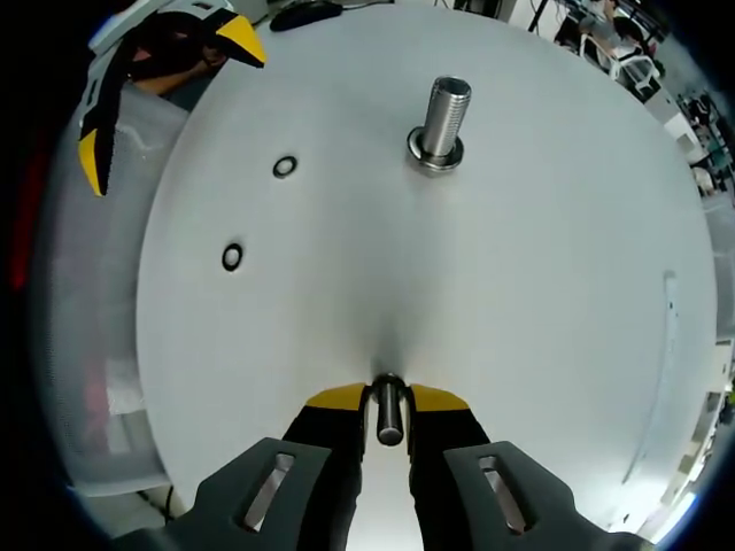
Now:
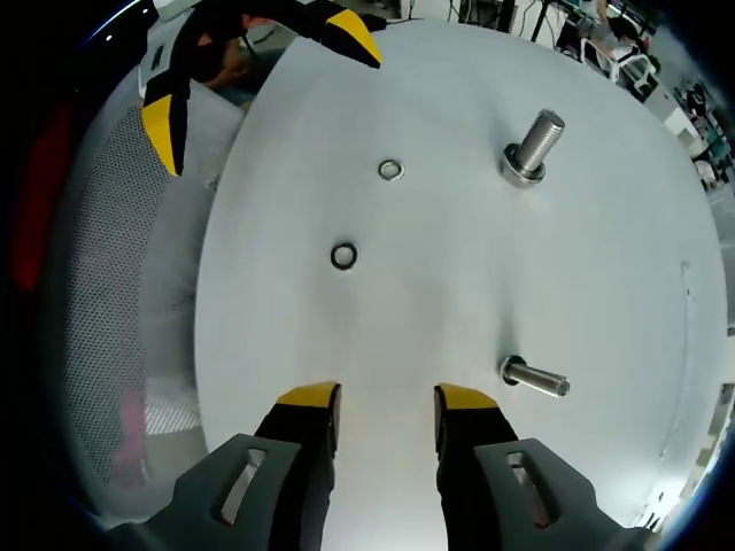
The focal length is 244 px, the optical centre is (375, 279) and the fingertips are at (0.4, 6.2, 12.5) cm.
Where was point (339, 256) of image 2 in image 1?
[228, 258]
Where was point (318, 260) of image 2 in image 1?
[212, 261]
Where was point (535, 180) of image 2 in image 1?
[449, 167]
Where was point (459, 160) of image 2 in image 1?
[361, 150]
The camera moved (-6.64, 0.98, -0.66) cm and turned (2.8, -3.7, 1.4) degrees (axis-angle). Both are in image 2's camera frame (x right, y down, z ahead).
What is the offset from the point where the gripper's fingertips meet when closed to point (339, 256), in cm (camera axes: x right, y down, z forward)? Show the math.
Same point in image 1: (228, 258)
Lens distortion: too large to triangulate
Depth ≈ 15.8 cm
Right of the camera = (x - centre x) · depth / focal length = (339 - 375) · 15.8 / 244 = -2.3 cm
Down from the camera = (y - centre y) · depth / focal length = (256 - 279) · 15.8 / 244 = -1.5 cm
From the fingertips = (right, down, depth) - fingertips = (-2.3, -1.5, 15.8) - (0.4, 6.2, 12.5) = (-2.7, -7.7, 3.3) cm
Between the fingers? no
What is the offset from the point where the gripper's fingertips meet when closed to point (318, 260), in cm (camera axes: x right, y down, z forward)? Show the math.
Same point in image 1: (212, 261)
Lens distortion: too large to triangulate
Depth ≈ 15.9 cm
Right of the camera = (x - centre x) · depth / focal length = (318 - 375) · 15.9 / 244 = -3.7 cm
Down from the camera = (y - centre y) · depth / focal length = (260 - 279) · 15.9 / 244 = -1.2 cm
From the fingertips = (right, down, depth) - fingertips = (-3.7, -1.2, 15.9) - (0.4, 6.2, 12.5) = (-4.1, -7.4, 3.4) cm
Between the fingers? no
